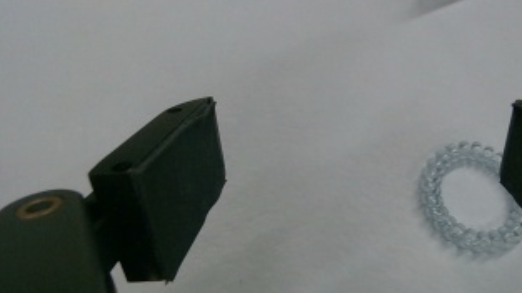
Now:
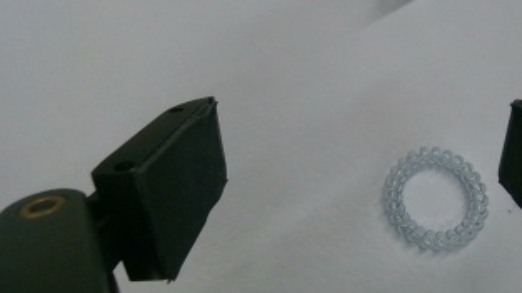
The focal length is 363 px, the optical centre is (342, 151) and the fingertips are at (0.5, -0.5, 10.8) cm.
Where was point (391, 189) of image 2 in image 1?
[429, 180]
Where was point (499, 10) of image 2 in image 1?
out of view
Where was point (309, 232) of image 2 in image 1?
[335, 220]
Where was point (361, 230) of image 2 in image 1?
[392, 223]
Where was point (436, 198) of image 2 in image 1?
[476, 197]
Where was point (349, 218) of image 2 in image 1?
[380, 209]
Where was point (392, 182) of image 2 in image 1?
[430, 173]
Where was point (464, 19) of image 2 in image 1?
[503, 25]
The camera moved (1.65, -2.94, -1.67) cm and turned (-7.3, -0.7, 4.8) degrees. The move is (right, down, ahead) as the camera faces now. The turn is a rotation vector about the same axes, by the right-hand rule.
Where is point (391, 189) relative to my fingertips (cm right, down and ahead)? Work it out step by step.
In image 1: (429, 180)
Lens distortion: small
With the camera's turn undone = (429, 180) rotated by (7.3, 0.7, -4.8) degrees = (434, 126)
Parallax in y = 126 - 189 = -63 px
Pixels from centre = 126 - 151 = -25 px
Depth = (focal length * move down - pixels from centre * move ahead) / parallax = (363 * (-2.94) - (-25) * (-1.67)) / (-63) = (-1067.22 - 41.75) / (-63) = -1108.97 / (-63) = 17.6 cm
Right of the camera = (x - centre x) * depth / focal length = (391 - 342) * 17.6 / 363 = 2.4 cm
Down from the camera = (y - centre y) * depth / focal length = (189 - 151) * 17.6 / 363 = 1.8 cm
From the fingertips = (right, down, depth) - fingertips = (2.4, 1.8, 17.6) - (0.5, -0.5, 10.8) = (1.9, 2.3, 6.8) cm
Between the fingers? no
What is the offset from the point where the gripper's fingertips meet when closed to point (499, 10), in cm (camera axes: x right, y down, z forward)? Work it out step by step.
In image 1: out of view, so can't triangulate
Depth ~ 22.3 cm
Right of the camera = (x - centre x) * depth / focal length = (499 - 342) * 22.3 / 363 = 9.6 cm
Down from the camera = (y - centre y) * depth / focal length = (10 - 151) * 22.3 / 363 = -8.7 cm
From the fingertips = (right, down, depth) - fingertips = (9.6, -8.7, 22.3) - (0.5, -0.5, 10.8) = (9.1, -8.2, 11.5) cm
Between the fingers? no
